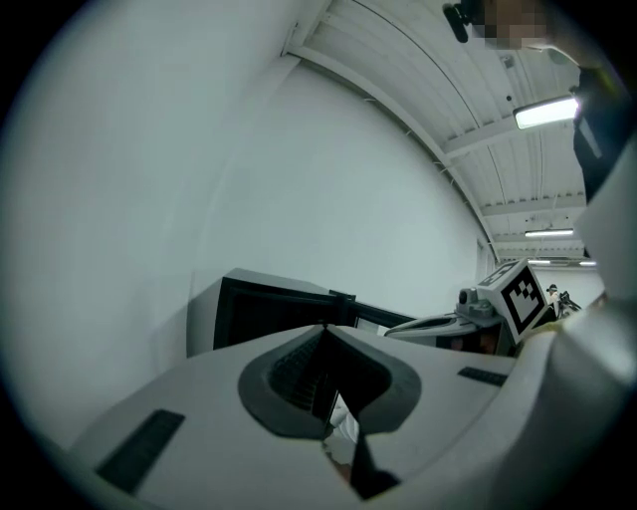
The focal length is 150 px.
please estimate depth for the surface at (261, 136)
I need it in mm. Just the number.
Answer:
676
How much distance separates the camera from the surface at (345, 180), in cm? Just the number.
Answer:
90
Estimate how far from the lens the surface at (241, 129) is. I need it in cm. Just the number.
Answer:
62
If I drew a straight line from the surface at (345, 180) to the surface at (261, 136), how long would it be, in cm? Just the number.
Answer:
57
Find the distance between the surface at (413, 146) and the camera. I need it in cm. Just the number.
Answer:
131
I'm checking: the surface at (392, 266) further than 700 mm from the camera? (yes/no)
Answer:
yes
